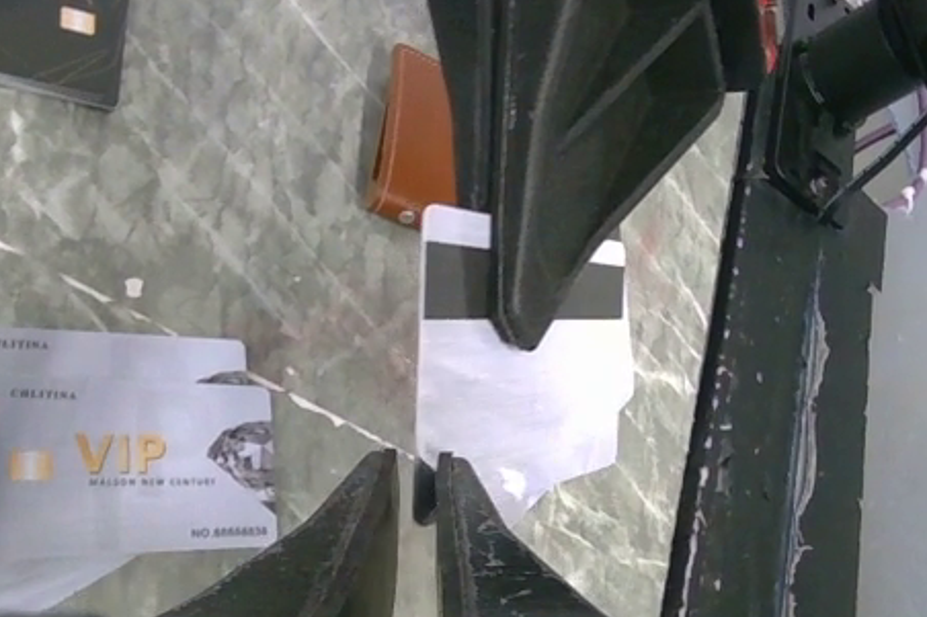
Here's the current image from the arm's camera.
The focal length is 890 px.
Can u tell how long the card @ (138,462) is 8.0 cm
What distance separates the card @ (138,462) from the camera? 27.4 cm
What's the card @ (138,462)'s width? 5.3 cm
